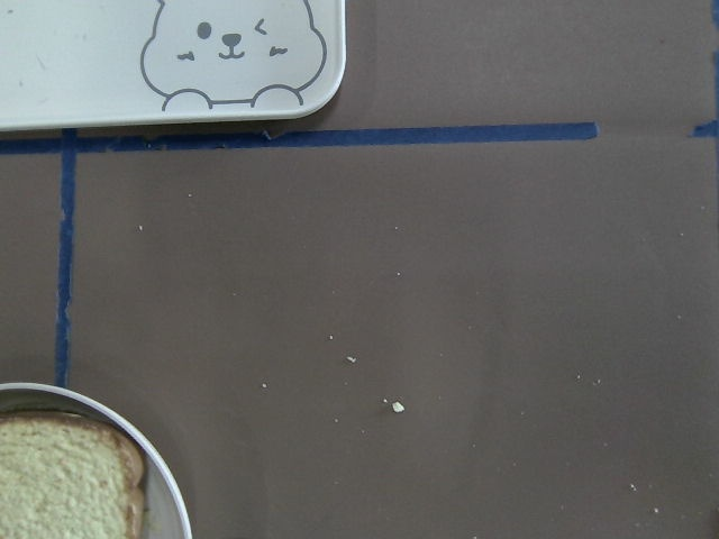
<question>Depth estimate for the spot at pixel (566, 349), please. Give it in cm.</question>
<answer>About 30.2cm.</answer>
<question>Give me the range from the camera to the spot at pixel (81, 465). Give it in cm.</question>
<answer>About 27.7cm.</answer>
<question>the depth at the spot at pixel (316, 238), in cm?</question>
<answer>About 31.6cm.</answer>
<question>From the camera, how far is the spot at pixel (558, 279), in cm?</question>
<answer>About 30.4cm.</answer>
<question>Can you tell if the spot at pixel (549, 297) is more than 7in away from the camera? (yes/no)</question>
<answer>Yes.</answer>
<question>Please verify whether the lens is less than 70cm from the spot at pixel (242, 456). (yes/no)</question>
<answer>Yes.</answer>
